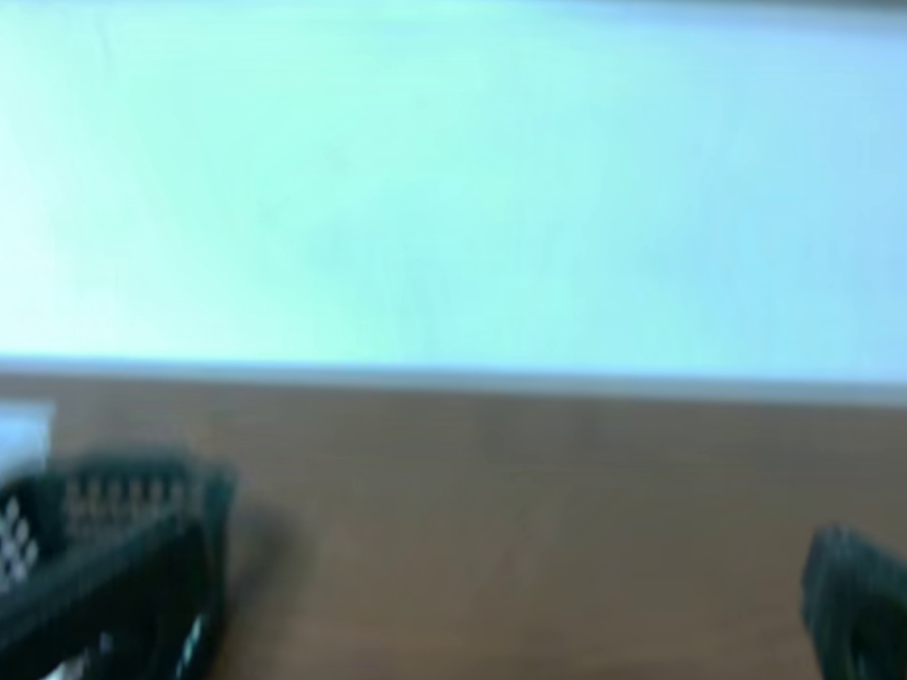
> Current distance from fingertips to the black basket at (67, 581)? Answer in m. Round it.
0.06 metres away.
